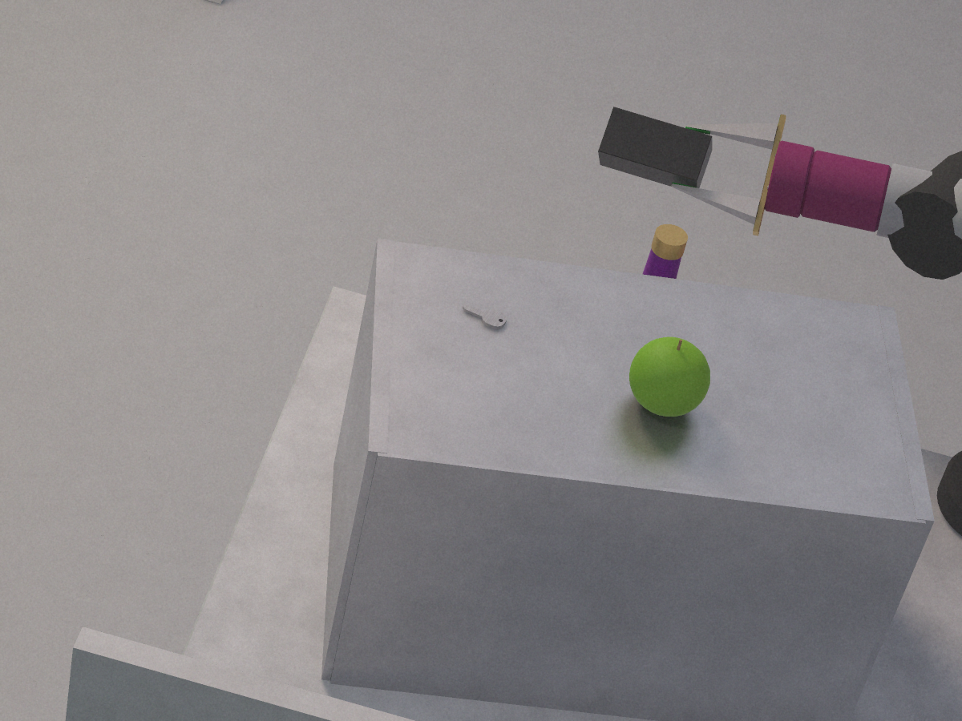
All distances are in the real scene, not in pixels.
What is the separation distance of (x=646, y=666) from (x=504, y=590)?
0.515ft

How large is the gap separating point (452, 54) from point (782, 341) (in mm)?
2220

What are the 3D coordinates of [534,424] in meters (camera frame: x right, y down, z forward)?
(0.044, 0.052, 2.090)

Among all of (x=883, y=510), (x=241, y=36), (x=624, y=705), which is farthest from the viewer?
(x=241, y=36)

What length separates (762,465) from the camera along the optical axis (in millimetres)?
2102

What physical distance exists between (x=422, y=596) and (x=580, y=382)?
225mm

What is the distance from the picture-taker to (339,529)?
223.5 centimetres

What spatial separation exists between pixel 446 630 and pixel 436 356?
23.8 cm

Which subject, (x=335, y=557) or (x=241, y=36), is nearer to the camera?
(x=335, y=557)

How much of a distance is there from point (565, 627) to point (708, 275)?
6.318 feet

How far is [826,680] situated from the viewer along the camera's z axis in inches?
87.26

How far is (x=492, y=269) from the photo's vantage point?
87.67 inches

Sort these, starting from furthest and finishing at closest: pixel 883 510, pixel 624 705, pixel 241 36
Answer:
1. pixel 241 36
2. pixel 624 705
3. pixel 883 510

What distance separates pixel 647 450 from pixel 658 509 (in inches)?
2.01

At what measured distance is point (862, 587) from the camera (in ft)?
7.01

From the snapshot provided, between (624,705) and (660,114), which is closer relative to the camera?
(624,705)

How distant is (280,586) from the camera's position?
7.519ft

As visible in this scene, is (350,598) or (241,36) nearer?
(350,598)

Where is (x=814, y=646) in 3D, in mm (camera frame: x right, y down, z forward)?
(287, 247, 2187)

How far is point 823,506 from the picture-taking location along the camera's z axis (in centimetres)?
207.8

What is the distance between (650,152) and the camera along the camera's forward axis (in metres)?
2.55

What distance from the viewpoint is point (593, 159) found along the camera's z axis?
421.1 cm

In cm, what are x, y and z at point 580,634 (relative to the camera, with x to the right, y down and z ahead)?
(8.6, 23.5, 217.5)
